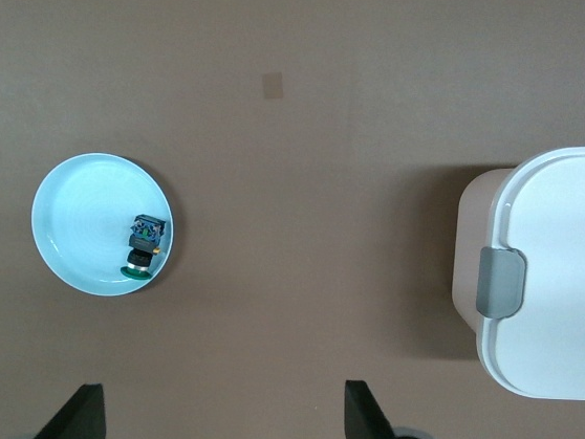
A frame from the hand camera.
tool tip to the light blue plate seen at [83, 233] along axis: 0.375 m
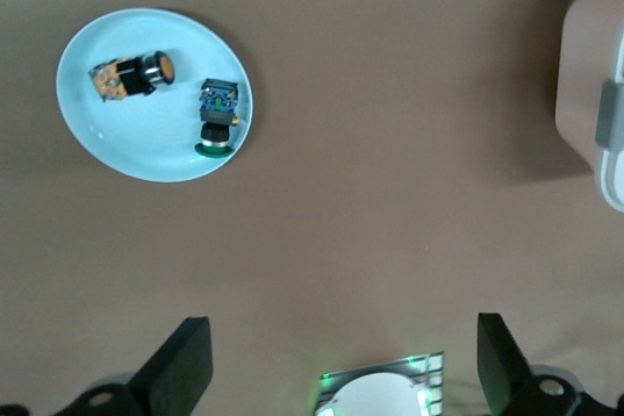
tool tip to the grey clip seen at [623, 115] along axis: 0.235 m
